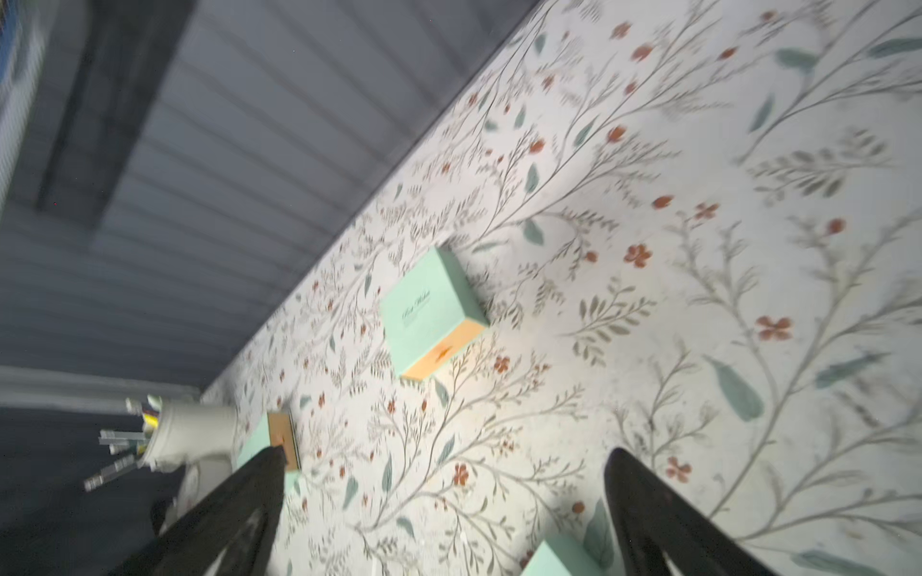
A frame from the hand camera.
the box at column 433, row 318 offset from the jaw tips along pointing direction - 18.6 centimetres
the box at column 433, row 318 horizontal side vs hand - Left
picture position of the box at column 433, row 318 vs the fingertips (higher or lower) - Higher
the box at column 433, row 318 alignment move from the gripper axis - Left by 1.4 centimetres; down by 7.0 centimetres
